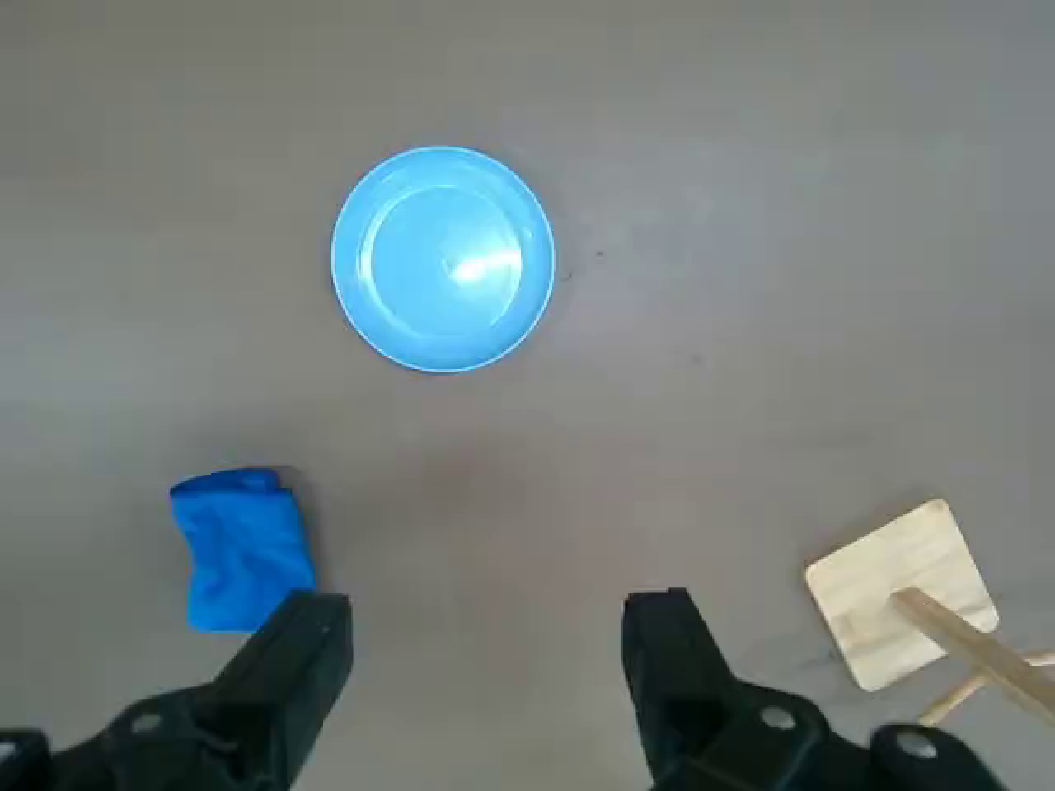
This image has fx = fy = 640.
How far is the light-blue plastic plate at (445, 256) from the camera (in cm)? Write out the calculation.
Actual span ≈ 19.7 cm
Edge pixels: (443, 147), (443, 371)
Apparent span = 371 - 147 = 224 px
Distance from the camera = focal length × actual span / apparent span = 640 × 19.7 / 224 = 56.3 cm
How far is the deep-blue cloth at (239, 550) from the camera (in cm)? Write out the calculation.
Actual span ≈ 9.8 cm
Edge pixels: (192, 557), (305, 541)
Apparent span = √((305 - 192)² + (557 - 541)²) = 114 px
Distance from the camera = focal length × actual span / apparent span = 640 × 9.8 / 114 = 55.0 cm
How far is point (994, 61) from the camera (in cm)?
57.9
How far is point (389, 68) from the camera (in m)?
0.563
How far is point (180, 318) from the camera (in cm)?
58.6
